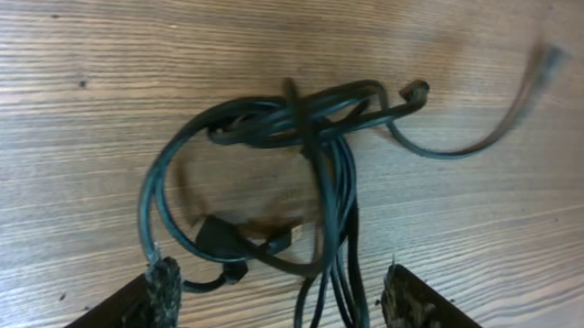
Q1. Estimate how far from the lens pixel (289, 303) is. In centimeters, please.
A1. roughly 28.3cm

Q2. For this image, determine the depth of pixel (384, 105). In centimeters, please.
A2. roughly 27.2cm

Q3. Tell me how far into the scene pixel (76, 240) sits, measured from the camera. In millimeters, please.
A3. roughly 204mm

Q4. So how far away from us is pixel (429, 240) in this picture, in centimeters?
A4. roughly 33.6cm

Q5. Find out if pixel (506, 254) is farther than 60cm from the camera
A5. no

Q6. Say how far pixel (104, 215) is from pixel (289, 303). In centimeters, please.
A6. roughly 15.3cm

